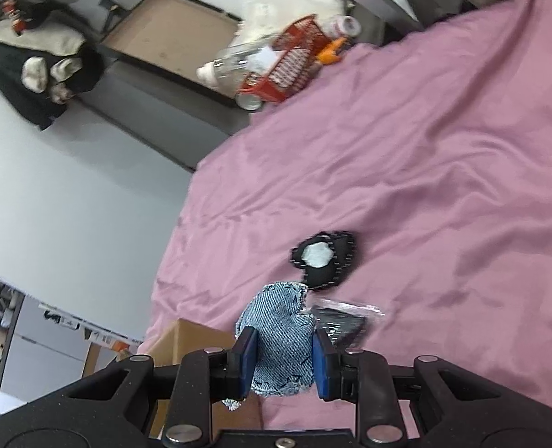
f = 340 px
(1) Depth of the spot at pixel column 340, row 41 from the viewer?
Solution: Approximately 55.2 centimetres.
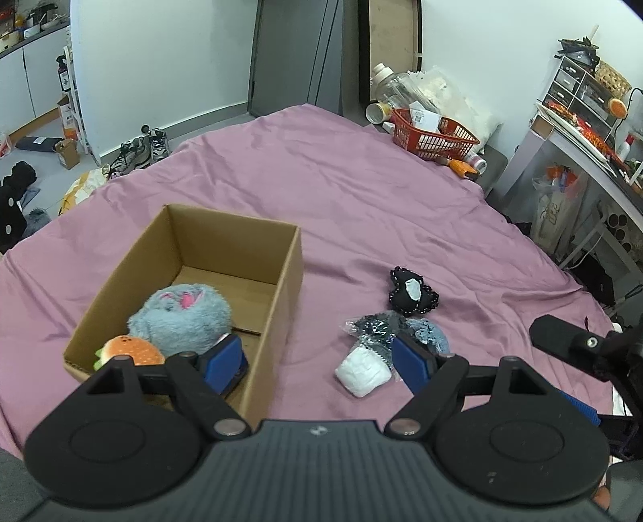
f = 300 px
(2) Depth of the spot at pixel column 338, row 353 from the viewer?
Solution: Approximately 29.4 centimetres.
